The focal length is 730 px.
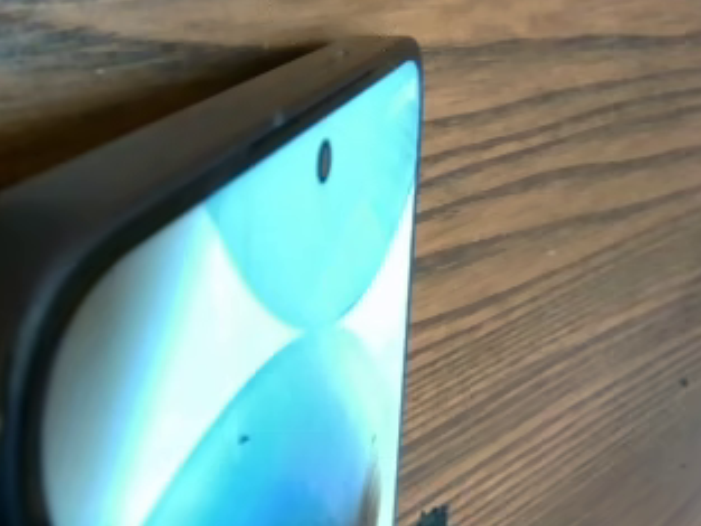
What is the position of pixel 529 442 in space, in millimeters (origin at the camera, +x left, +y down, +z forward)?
(-38, 38, 159)

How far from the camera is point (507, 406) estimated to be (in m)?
0.147

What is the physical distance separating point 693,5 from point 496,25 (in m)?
0.059

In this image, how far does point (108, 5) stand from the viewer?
0.068 metres

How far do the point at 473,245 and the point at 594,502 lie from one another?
111 millimetres

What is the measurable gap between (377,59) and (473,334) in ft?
0.202

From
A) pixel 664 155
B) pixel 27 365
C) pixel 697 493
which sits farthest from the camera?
pixel 697 493

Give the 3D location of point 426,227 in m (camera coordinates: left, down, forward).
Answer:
(-0.011, -0.005, 0.111)

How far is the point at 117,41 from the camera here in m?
0.070

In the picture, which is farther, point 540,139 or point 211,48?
point 540,139

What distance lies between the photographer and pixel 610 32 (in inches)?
5.12

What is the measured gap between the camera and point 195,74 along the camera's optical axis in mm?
77

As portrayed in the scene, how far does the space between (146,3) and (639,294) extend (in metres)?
0.136

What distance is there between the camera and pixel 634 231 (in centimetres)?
16.1

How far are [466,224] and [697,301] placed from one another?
0.109 metres

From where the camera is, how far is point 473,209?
11.9 cm

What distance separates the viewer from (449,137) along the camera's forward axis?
0.358 ft

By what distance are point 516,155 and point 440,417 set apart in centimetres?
4.7

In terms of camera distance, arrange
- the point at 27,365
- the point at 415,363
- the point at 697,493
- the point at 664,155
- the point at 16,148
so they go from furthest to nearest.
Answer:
1. the point at 697,493
2. the point at 664,155
3. the point at 415,363
4. the point at 16,148
5. the point at 27,365

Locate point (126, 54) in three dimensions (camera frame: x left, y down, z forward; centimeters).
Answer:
(2.2, -2.0, 7.1)

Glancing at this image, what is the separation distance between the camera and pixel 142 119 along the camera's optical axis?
7.4cm

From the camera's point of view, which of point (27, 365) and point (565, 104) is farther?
point (565, 104)

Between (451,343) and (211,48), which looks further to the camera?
(451,343)
